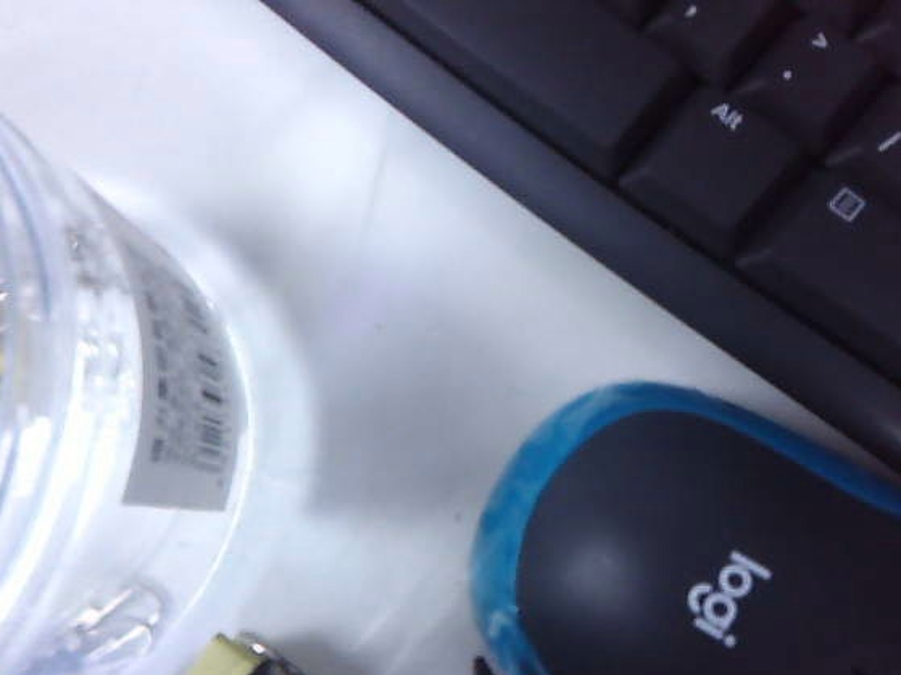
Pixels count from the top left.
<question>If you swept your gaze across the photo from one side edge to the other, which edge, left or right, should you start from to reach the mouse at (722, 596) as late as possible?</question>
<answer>left</answer>
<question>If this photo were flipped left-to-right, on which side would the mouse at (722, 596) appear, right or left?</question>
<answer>left</answer>
